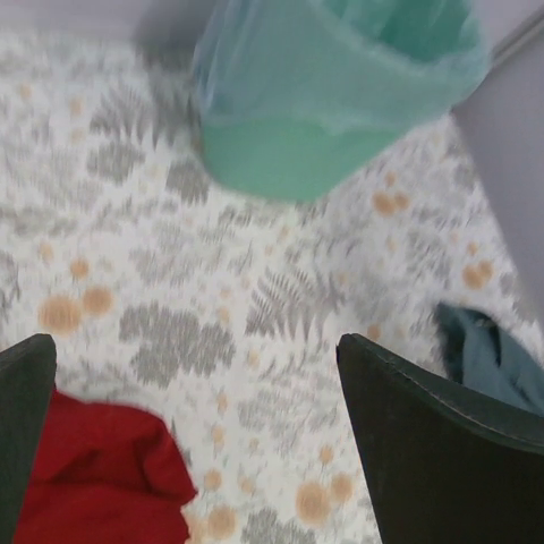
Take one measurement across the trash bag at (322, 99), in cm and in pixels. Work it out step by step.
Physical span ≈ 26.3 cm
Endpoints: (197, 99), (460, 99)
Apparent span = 460 - 197 = 263 px
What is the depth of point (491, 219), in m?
0.813
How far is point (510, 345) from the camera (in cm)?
66.1
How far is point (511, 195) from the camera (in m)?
0.861
